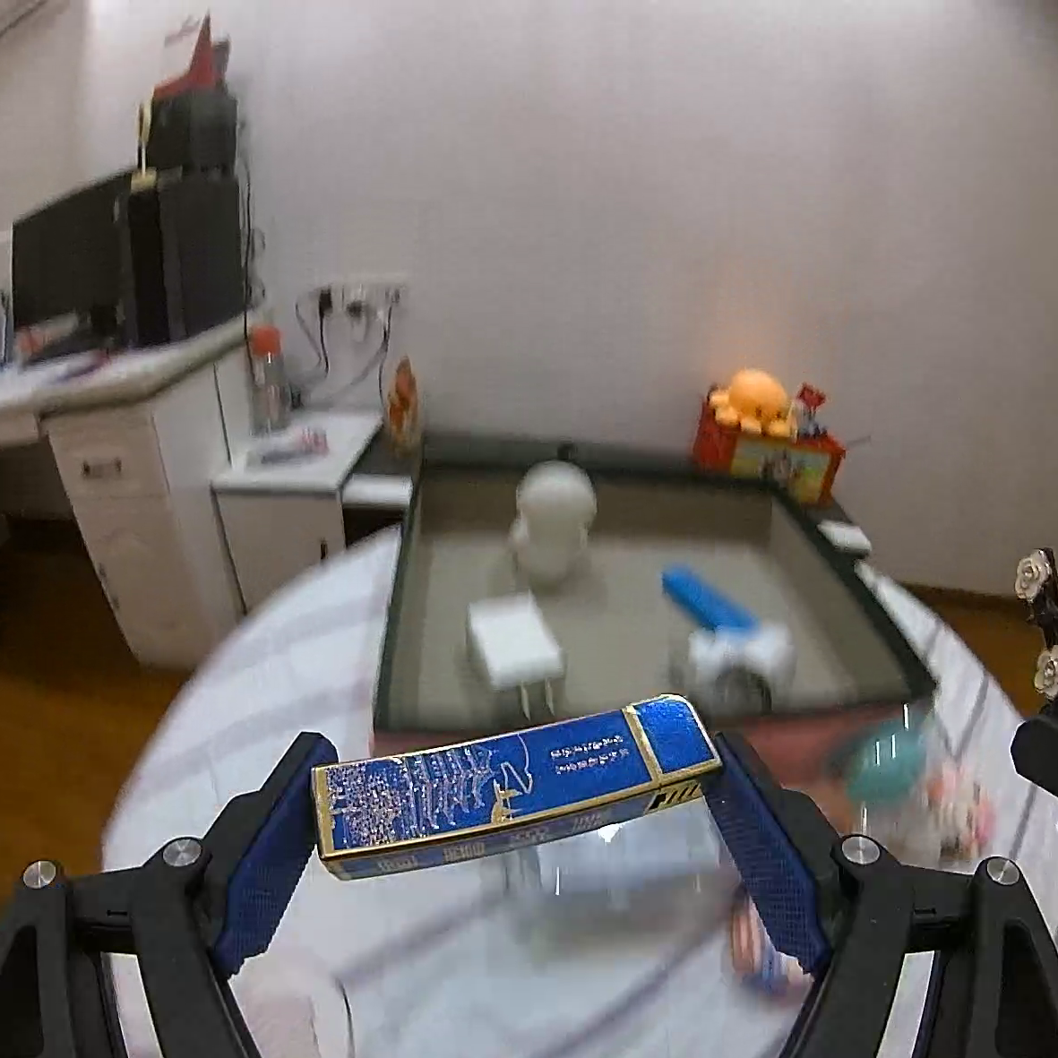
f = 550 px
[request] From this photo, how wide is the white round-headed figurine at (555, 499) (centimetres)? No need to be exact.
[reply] 5 cm
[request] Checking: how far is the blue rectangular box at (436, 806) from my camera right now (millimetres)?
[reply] 91 mm
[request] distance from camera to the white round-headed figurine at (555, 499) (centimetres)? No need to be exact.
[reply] 33 cm
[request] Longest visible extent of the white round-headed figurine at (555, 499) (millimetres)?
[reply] 79 mm
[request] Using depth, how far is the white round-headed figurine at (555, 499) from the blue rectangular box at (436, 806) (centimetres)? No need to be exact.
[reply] 26 cm
